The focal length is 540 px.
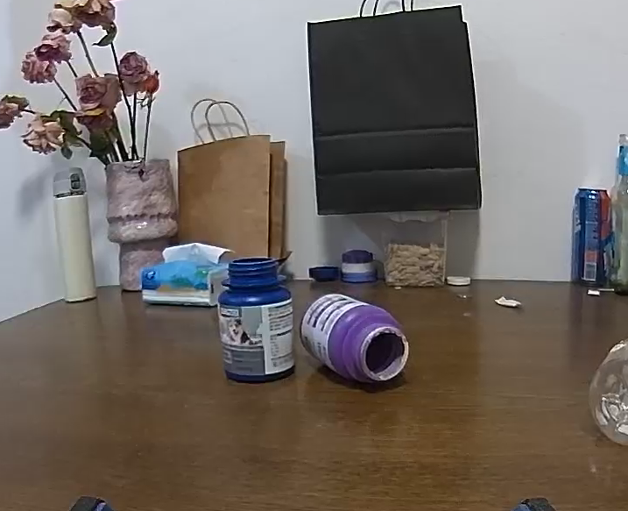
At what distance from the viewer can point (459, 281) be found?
0.851 m

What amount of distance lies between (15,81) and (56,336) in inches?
29.96

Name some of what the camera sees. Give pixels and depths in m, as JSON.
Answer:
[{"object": "white flask", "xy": [75, 245], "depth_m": 0.879}, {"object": "purple bottle", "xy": [356, 340], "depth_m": 0.399}, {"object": "tissue box", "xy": [183, 282], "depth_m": 0.769}, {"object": "blue bottle", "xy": [257, 320], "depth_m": 0.429}, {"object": "wooden table", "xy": [364, 485], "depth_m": 0.270}]

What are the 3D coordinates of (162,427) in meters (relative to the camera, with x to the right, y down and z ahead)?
(-0.108, 0.119, 0.357)

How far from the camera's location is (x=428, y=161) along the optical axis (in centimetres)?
78.8

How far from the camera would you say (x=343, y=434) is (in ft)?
1.104

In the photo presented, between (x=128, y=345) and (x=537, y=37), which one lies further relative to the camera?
(x=537, y=37)

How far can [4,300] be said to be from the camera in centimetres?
115.0

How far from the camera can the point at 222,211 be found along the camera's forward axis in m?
0.926

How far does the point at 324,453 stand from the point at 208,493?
77mm

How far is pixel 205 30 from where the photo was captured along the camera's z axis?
96.6 cm

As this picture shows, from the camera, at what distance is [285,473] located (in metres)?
0.288

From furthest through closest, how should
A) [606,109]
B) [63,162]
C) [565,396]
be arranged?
1. [63,162]
2. [606,109]
3. [565,396]

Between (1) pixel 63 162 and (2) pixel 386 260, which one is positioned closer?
(2) pixel 386 260

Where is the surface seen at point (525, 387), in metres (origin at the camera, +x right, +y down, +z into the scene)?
(0.168, 0.100, 0.395)

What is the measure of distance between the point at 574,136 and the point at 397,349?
659 millimetres

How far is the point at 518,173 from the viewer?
0.885m

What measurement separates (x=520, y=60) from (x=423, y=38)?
0.688 feet
